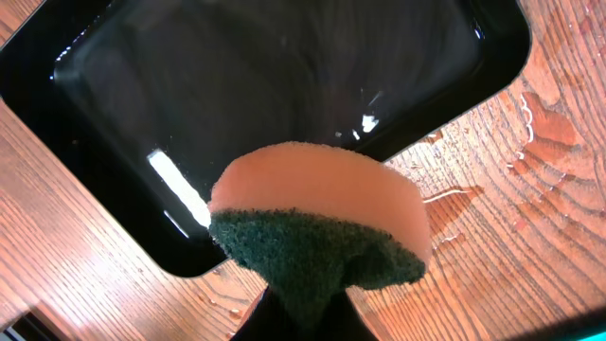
how much farther is point (45, 151) compared to the black rectangular tray at (283, 85)
(in inches) 1.4
distance camera point (383, 255)
(in inches) 2.7
Point (383, 255) from the black rectangular tray at (283, 85), distance? (in inches) 6.6
Camera-to-point (462, 159) range? (in inches) 8.7
Does the camera see point (82, 244) from a shorter distance than point (347, 87)? Reply YES or NO. NO
From where the camera is, is point (250, 88) the more distant one compared to point (81, 290)? Reply YES or NO. NO
